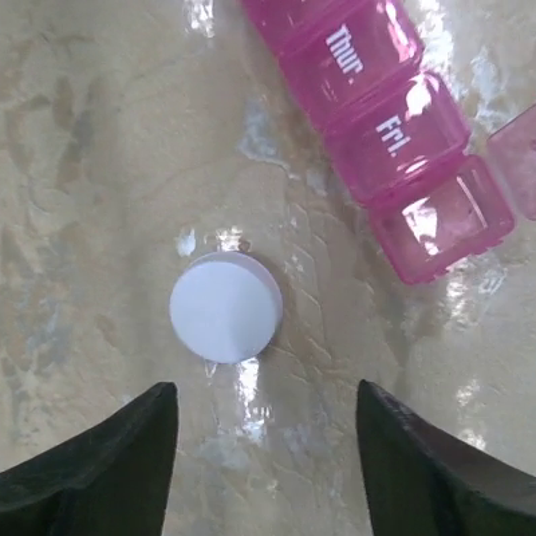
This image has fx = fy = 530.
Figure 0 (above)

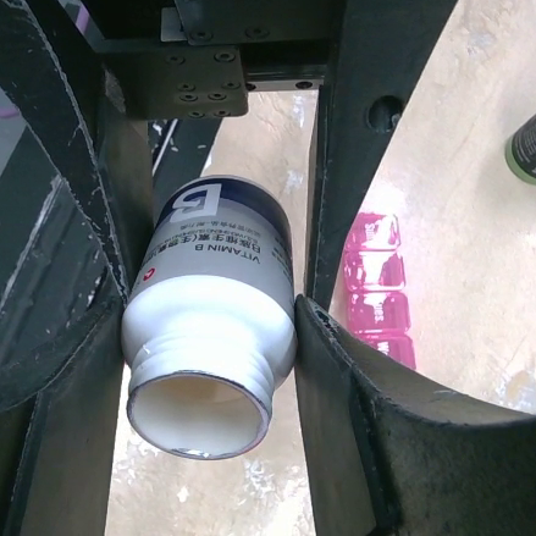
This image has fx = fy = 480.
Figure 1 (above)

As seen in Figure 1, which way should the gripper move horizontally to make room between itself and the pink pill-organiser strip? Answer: left
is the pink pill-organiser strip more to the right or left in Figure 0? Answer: right
